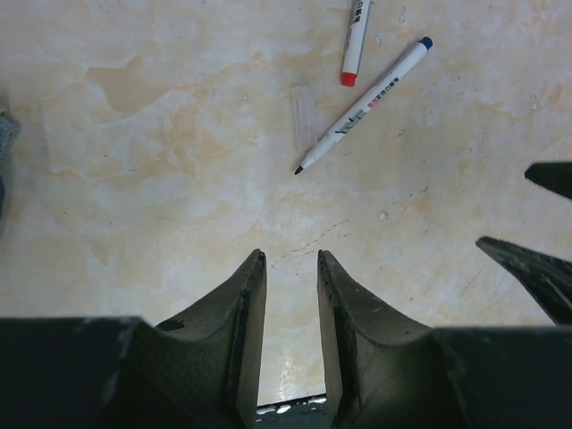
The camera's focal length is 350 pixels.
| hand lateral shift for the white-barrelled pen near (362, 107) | Right 5 centimetres |
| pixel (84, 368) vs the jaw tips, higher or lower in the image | Lower |
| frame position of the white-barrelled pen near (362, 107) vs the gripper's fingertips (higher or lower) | Higher |
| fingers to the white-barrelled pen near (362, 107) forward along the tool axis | 13 centimetres |
